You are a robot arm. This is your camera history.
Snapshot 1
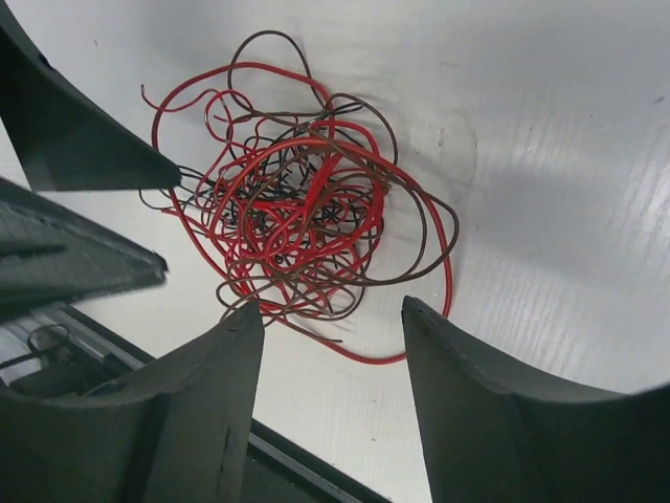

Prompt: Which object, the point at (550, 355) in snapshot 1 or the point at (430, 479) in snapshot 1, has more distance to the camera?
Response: the point at (550, 355) in snapshot 1

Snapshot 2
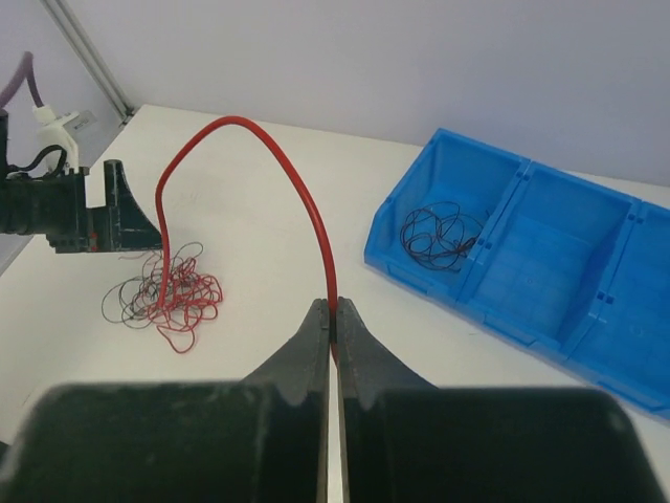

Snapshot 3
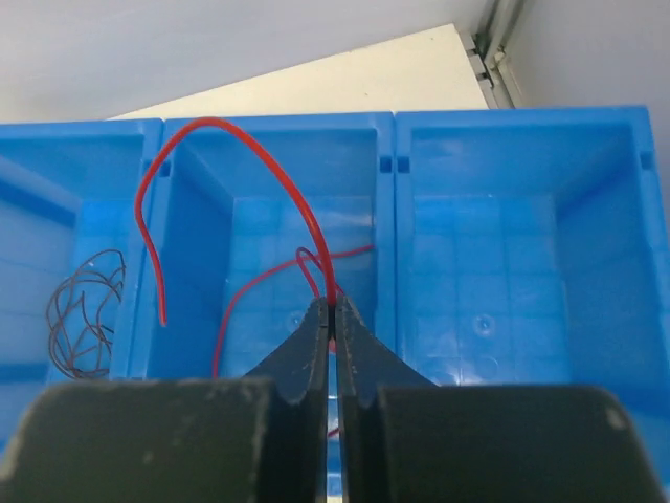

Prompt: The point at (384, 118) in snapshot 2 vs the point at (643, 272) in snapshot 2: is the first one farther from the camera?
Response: yes

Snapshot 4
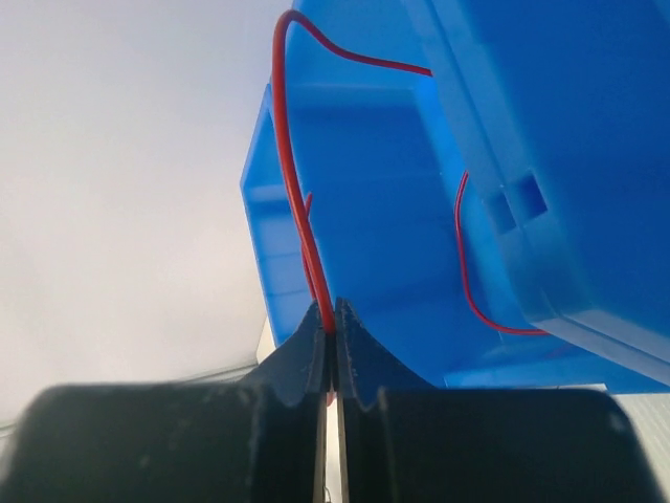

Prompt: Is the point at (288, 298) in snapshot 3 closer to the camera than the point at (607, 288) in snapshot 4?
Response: no

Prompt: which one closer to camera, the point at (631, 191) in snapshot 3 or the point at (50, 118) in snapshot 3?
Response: the point at (631, 191) in snapshot 3

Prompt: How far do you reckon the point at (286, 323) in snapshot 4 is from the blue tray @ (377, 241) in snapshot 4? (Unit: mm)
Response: approx. 155 mm

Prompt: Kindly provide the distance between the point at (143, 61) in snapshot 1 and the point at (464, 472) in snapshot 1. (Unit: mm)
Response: approx. 342 mm

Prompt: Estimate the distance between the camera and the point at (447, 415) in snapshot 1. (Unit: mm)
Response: approx. 93 mm

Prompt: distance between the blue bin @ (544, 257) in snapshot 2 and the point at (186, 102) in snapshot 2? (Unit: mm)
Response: approx. 791 mm

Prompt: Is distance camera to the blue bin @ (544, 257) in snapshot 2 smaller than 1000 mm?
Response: yes

